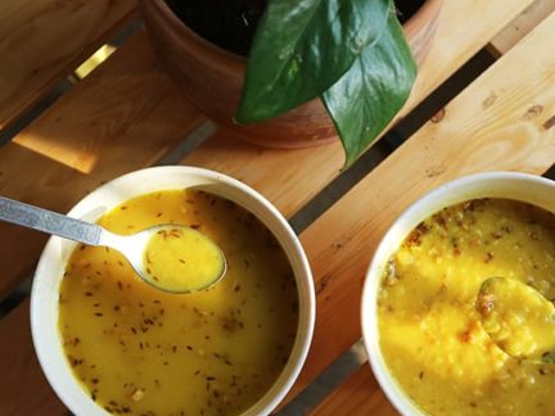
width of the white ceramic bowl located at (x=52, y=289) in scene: 5.4 inches
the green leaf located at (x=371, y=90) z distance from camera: 22.2 inches
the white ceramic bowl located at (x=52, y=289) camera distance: 26.2 inches
